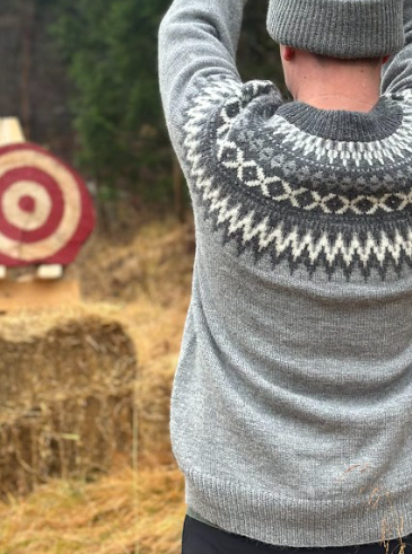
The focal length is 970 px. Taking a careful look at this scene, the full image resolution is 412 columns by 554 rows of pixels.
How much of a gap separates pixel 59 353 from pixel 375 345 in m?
2.92

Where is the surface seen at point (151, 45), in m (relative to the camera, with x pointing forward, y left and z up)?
(10.18, 0.58, 2.47)

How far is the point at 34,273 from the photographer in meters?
4.44

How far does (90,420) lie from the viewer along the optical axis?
4.18 m

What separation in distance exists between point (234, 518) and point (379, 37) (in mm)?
690

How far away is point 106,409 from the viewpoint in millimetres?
4215

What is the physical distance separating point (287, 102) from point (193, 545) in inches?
25.6

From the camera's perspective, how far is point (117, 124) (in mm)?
11189

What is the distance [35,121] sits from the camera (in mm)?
21913

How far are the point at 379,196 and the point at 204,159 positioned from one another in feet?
0.78

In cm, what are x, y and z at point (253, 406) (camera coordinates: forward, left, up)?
(134, -6, -18)

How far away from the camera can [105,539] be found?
3.46m

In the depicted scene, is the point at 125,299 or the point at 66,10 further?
the point at 66,10

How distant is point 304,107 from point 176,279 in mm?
7926

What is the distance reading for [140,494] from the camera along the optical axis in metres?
3.87

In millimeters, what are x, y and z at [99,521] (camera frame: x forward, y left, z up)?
(3704, 400, -920)

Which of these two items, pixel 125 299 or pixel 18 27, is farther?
pixel 18 27

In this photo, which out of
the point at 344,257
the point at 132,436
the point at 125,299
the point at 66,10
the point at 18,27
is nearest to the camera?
the point at 344,257

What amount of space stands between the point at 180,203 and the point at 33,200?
6.41m

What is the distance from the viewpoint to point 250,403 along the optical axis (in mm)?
1337

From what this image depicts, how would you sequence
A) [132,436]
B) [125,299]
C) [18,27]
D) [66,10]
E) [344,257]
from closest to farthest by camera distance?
[344,257]
[132,436]
[125,299]
[66,10]
[18,27]

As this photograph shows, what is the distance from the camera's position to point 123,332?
426cm
